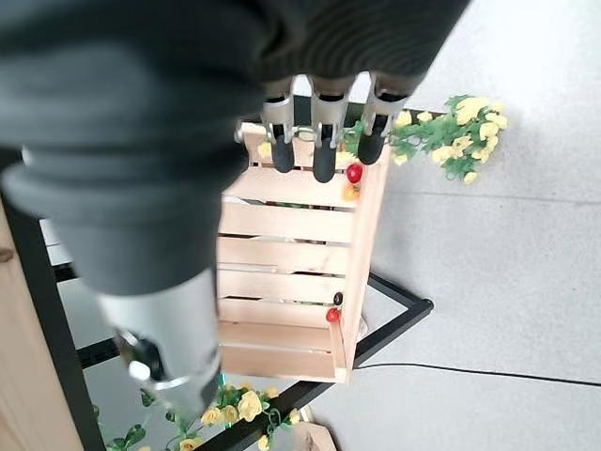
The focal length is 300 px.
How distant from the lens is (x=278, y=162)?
0.614ft

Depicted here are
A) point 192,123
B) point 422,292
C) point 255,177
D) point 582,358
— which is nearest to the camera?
point 192,123

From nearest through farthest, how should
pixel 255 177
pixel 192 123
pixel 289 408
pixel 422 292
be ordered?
pixel 192 123 < pixel 289 408 < pixel 255 177 < pixel 422 292

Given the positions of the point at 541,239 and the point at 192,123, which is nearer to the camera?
the point at 192,123

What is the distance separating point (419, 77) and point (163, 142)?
0.269 ft

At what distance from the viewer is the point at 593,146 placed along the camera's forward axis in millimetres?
537

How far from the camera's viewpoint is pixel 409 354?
949 millimetres

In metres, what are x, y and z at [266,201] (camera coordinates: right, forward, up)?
(-0.038, 0.560, 0.073)

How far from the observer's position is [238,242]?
22.66 inches

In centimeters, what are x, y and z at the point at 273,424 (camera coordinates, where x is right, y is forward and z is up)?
(-1.9, 46.1, -28.5)

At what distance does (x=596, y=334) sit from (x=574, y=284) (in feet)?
0.341

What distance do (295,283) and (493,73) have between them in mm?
619

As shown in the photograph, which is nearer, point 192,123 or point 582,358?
point 192,123

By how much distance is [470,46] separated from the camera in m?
0.662

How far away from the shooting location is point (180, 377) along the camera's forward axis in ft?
0.229

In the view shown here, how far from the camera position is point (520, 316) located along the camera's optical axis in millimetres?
683

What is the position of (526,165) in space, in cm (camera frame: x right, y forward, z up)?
(50.5, 62.5, 15.6)

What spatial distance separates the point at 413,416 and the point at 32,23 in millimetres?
1218

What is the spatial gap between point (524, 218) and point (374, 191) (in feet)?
1.465

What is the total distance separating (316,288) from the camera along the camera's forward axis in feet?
1.982

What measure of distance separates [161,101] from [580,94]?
78.6 cm

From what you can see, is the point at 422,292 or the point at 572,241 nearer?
the point at 572,241

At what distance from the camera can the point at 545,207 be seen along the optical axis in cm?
61.3
